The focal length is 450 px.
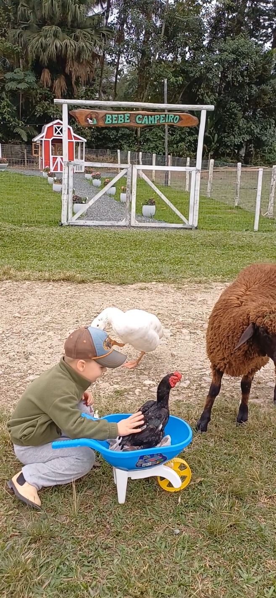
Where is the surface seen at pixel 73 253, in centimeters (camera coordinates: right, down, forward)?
(-110, -77, 770)

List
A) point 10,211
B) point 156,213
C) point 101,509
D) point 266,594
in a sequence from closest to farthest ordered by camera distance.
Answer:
1. point 266,594
2. point 101,509
3. point 10,211
4. point 156,213

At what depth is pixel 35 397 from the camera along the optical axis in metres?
2.19

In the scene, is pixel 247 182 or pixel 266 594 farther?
pixel 247 182

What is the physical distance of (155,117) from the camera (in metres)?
10.5

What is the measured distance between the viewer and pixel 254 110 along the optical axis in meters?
30.5

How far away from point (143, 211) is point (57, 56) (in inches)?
865

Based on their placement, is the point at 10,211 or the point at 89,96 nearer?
the point at 10,211

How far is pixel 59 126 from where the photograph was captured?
87.5 ft

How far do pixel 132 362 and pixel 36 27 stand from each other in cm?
3277

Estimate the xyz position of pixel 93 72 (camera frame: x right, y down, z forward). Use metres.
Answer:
(-3.03, -15.54, 31.02)

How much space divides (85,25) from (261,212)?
76.7 ft

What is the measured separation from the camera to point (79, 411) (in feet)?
7.12

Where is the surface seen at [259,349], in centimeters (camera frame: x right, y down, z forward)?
(76, 32, 282)

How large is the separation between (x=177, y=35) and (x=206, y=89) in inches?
155

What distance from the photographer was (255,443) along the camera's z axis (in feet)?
9.30

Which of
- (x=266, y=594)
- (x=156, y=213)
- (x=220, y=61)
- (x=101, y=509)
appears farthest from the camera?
(x=220, y=61)

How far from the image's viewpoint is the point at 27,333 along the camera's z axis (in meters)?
4.47

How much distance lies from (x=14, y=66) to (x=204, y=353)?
32.6m

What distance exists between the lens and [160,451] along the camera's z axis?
2205 mm

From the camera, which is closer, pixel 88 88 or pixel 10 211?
pixel 10 211

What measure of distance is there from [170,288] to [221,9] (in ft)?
100

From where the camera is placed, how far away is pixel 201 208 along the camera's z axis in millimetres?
14625
